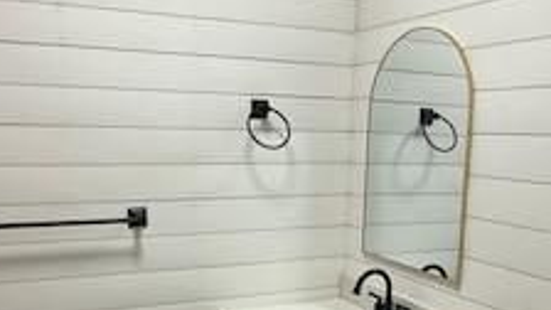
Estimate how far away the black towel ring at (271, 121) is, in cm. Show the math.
Edges: (266, 98), (266, 151)
Physical span ≈ 18.3 cm
Span in the image = 151 − 98 = 53 px
Focal length ≈ 630 px
Distance = focal length × physical span ÷ span in the image = 630 × 18.3 ÷ 53 = 217.5 cm
